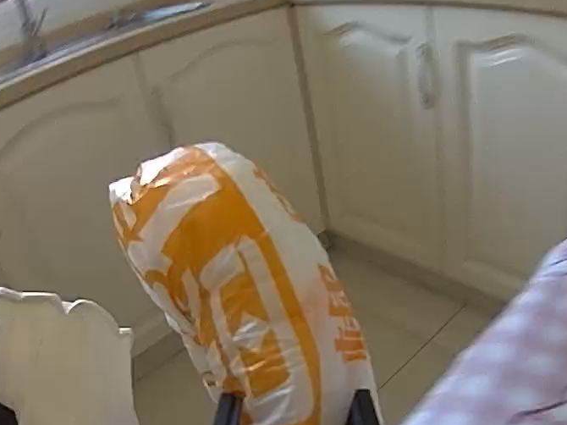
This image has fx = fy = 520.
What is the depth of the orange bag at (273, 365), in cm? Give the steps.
Physical size ≈ 4.0 cm
Opposite edges: (208, 394), (360, 328)
Size in the image = √((360 - 208)² + (394 - 328)²) = 166 px
Depth = focal length · physical size / size in the image = 520 · 4.0 / 166 = 12.5 cm
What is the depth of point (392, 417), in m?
1.079
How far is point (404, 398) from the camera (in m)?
1.114
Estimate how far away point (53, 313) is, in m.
0.186
